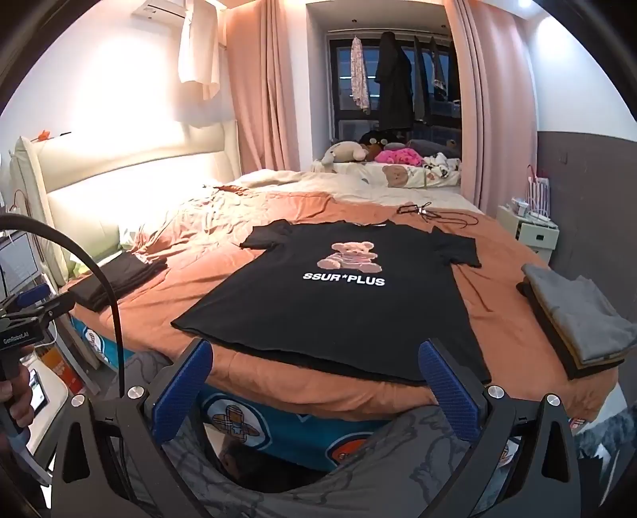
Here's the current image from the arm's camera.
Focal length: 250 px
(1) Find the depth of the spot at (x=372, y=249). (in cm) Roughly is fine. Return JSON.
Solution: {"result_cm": 76}
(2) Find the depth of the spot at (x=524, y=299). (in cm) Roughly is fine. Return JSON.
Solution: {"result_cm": 45}
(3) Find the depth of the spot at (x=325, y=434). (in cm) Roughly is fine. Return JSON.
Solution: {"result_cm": 39}
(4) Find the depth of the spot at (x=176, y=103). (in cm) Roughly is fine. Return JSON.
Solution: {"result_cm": 122}
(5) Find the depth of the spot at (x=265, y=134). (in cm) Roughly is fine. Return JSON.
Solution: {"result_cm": 175}
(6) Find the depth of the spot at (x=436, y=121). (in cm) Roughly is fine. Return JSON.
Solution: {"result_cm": 207}
